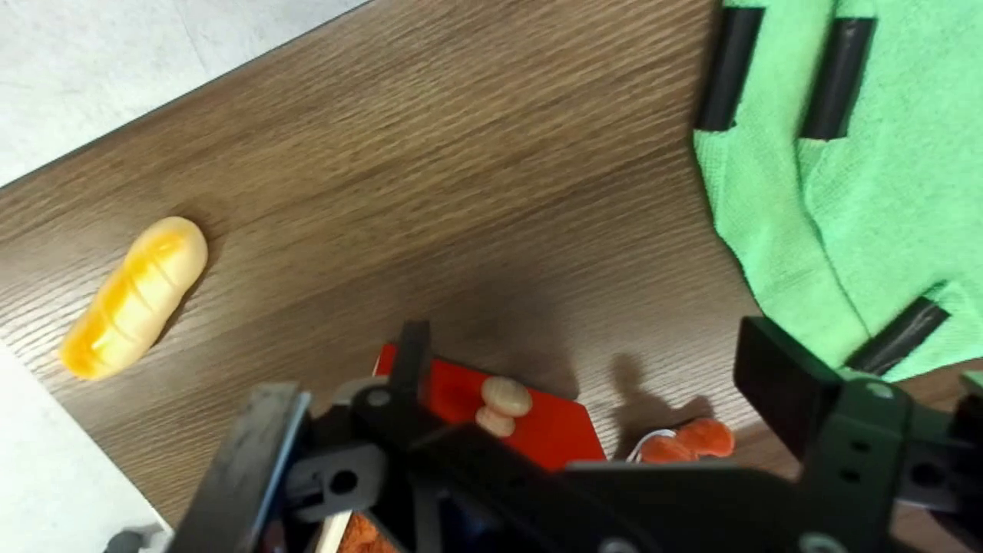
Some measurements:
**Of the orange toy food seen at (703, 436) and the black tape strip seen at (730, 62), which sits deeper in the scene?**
The orange toy food.

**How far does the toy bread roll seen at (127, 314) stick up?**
0.025 meters.

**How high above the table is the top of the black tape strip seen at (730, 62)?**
0.017 meters.

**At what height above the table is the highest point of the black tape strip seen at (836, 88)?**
0.018 meters.

